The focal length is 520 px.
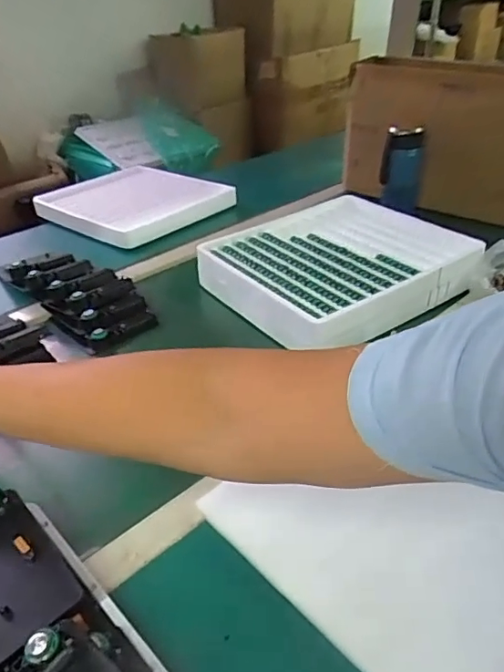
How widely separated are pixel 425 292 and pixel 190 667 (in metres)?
0.546

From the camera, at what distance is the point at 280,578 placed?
0.401 meters

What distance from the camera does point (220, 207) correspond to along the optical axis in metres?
1.055

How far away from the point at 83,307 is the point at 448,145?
2.254ft

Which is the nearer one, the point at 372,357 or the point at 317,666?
the point at 372,357

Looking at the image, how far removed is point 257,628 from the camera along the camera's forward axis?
14.77 inches

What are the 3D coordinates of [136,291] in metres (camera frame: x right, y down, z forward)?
(-0.171, -0.065, 0.771)

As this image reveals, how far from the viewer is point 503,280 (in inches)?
30.59

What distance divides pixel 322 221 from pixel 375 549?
61.8cm

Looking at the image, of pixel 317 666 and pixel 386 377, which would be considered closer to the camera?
pixel 386 377

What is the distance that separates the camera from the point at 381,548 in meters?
0.398

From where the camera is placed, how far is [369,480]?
0.294m

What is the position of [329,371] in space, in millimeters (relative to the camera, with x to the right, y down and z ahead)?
(45, 21, 307)

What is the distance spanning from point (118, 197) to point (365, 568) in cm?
94.3

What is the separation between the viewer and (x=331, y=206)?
0.936 meters

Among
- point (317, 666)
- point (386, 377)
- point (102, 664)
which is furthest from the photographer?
point (317, 666)

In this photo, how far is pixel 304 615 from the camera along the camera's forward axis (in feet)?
1.254

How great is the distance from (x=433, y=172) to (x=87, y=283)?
648 mm

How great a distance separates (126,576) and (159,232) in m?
0.681

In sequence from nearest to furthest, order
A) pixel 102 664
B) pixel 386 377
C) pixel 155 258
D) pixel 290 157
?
pixel 386 377 < pixel 102 664 < pixel 155 258 < pixel 290 157

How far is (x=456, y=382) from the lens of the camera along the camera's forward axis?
237 millimetres

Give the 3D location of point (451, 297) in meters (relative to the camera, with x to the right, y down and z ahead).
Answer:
(0.287, -0.054, 0.768)

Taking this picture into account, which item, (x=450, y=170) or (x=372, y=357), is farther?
(x=450, y=170)
